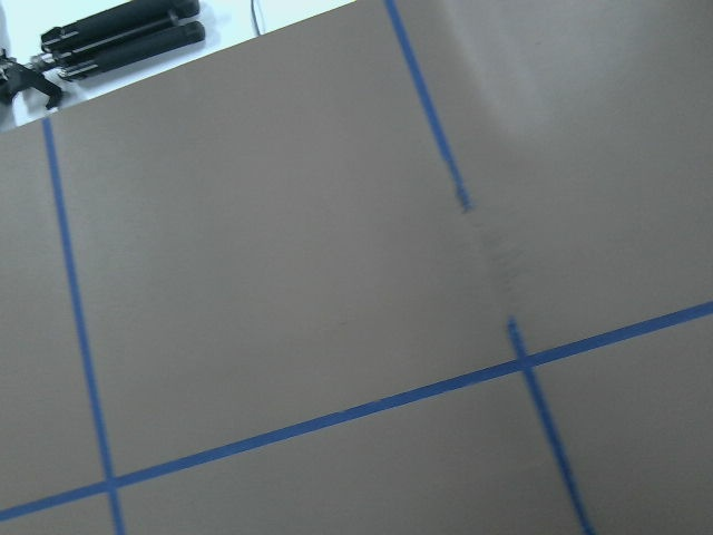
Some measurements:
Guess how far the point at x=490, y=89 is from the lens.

50.3 cm.

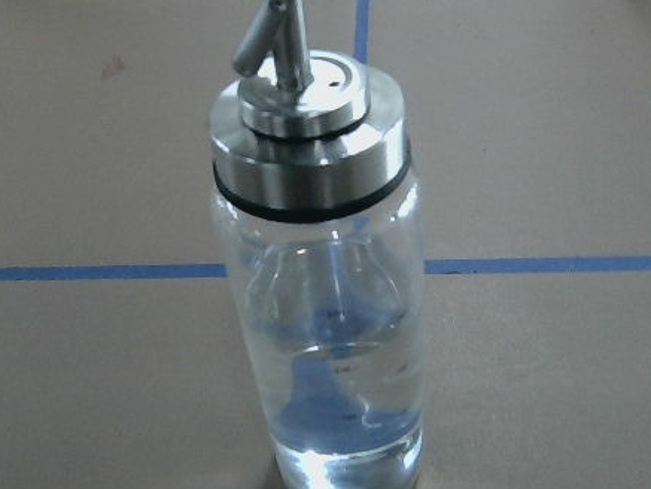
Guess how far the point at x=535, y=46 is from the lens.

52.0 cm.

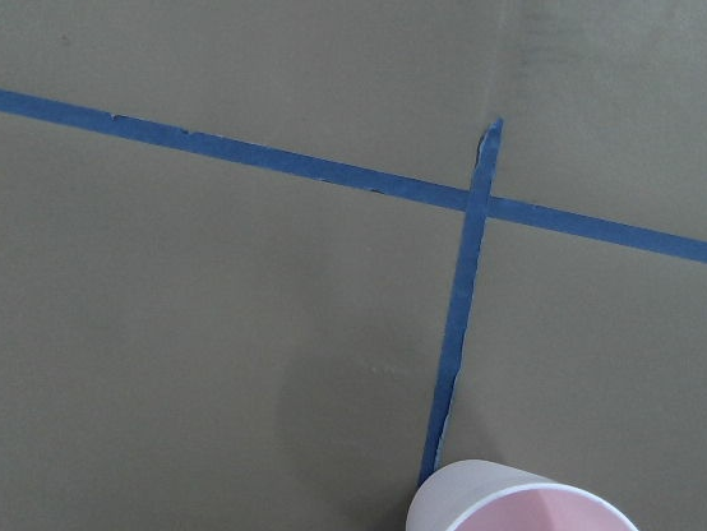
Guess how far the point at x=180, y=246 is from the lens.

26.0 cm.

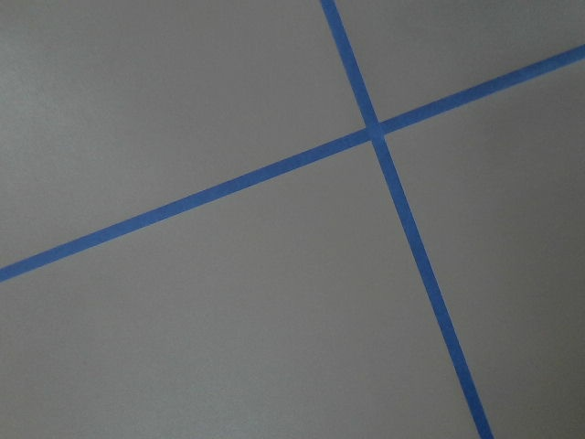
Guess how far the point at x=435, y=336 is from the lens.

33.2 cm.

